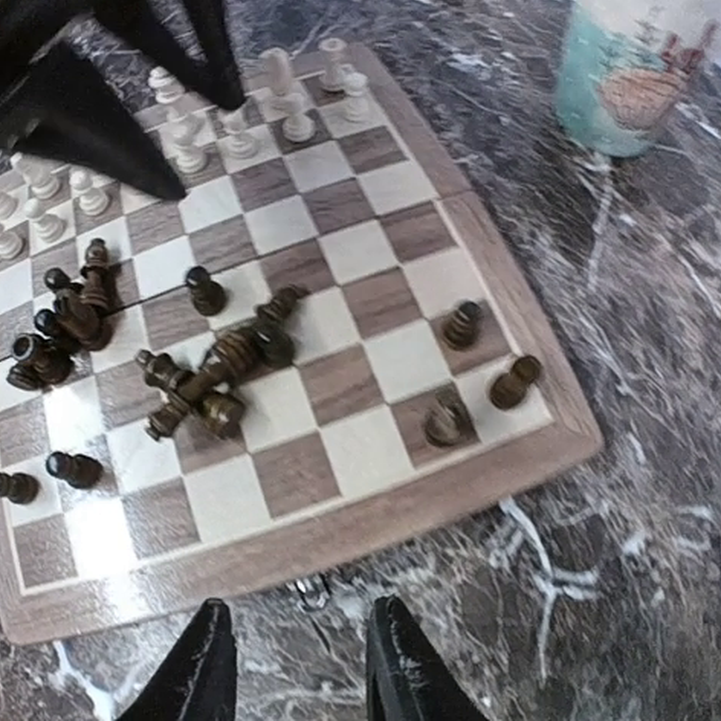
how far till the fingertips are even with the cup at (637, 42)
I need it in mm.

182 millimetres.

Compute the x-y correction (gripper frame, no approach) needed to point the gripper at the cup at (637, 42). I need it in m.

Right by 0.170 metres; up by 0.147 metres.

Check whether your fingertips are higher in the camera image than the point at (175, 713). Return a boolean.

True.

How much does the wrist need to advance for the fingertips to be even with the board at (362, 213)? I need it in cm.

19.5 centimetres.

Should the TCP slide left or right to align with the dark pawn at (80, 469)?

Left.

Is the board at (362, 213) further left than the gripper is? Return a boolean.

False

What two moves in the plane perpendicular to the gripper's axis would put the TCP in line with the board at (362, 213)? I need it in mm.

Right by 30 millimetres; up by 43 millimetres.

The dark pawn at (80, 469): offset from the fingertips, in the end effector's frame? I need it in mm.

Left by 96 millimetres; down by 48 millimetres; forward by 106 millimetres.

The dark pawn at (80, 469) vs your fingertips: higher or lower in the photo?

Higher.

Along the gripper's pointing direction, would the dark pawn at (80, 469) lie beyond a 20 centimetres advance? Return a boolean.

False

